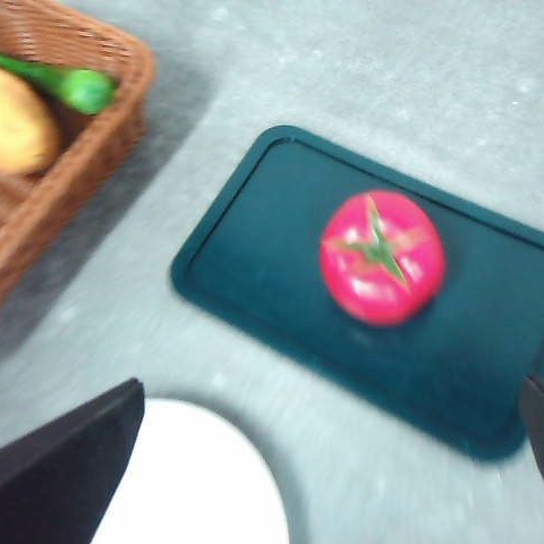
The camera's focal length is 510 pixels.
How big is the sideways gap from the hand to the tomato near (382,256), and which way? Reply in plain English. -> Roughly 2.8cm right.
Along the gripper's pointing direction, would the tomato near (382,256) lie beyond a 10cm advance? (Y/N) -> Y
